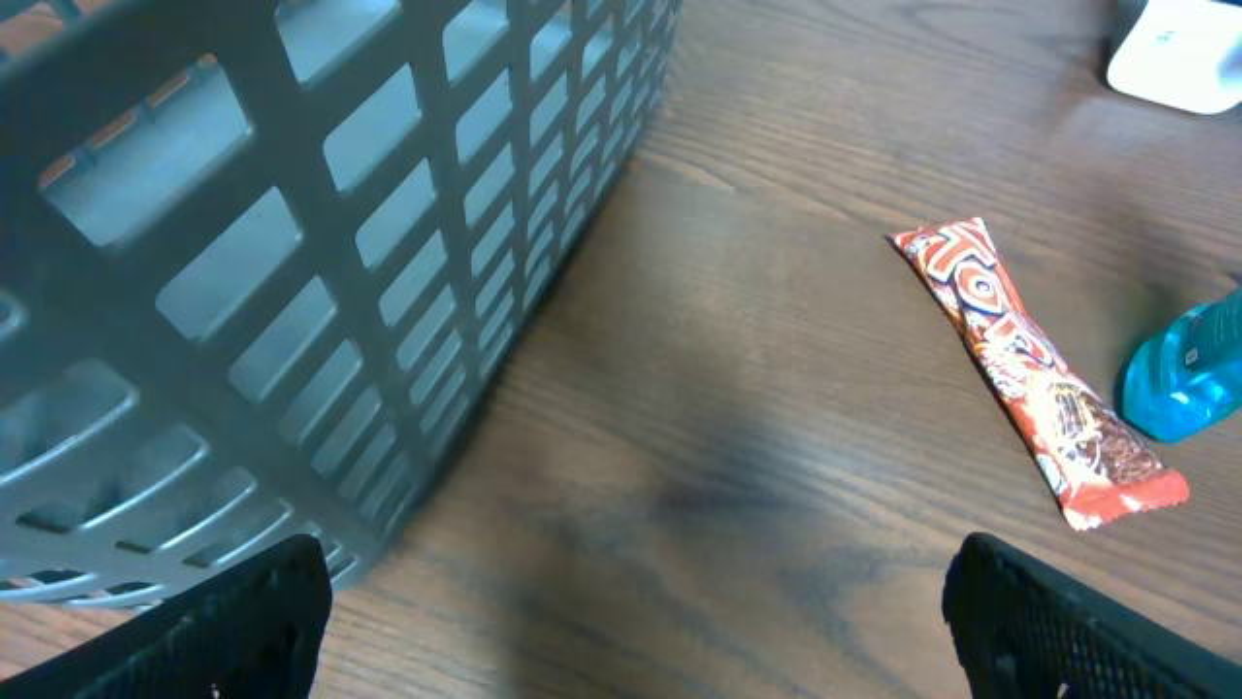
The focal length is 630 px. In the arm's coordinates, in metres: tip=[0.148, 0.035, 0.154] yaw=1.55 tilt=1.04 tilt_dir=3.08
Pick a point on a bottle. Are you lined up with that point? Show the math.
Bottle: pixel (1184, 371)
Where the gripper would land, going straight down: (592, 683)
Offset right in the image ≈ 0.255 m
Offset up in the image ≈ 0.119 m
Image right, in the arm's axes = (cos(yaw), sin(yaw)) = (cos(1.55), sin(1.55)) = (0.021, 1.000)
Image up, in the arm's axes = (-sin(yaw), cos(yaw)) = (-1.000, 0.021)
Move = offset right × image right + offset up × image up = 0.255 × (0.021, 1.000) + 0.119 × (-1.000, 0.021) = (-0.114, 0.257) m
New position = tip + move = (0.148, 0.035) + (-0.114, 0.257) = (0.034, 0.292) m
Length of the move = √((-0.114)² + 0.257²) = 0.281 m
Lined up (within 0.02 m)? 0.281 ≥ 0.02, so no
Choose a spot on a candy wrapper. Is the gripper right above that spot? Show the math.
Candy wrapper: pixel (1111, 482)
Where the gripper would land, going straight down: (592, 683)
Offset right in the image ≈ 0.225 m
Offset up in the image ≈ 0.079 m
Image right, in the arm's axes = (cos(yaw), sin(yaw)) = (cos(1.55), sin(1.55)) = (0.021, 1.000)
Image up, in the arm's axes = (-sin(yaw), cos(yaw)) = (-1.000, 0.021)
Move = offset right × image right + offset up × image up = 0.225 × (0.021, 1.000) + 0.079 × (-1.000, 0.021) = (-0.074, 0.227) m
New position = tip + move = (0.148, 0.035) + (-0.074, 0.227) = (0.074, 0.262) m
Length of the move = √((-0.074)² + 0.227²) = 0.239 m
Lined up (within 0.02 m)? 0.239 ≥ 0.02, so no
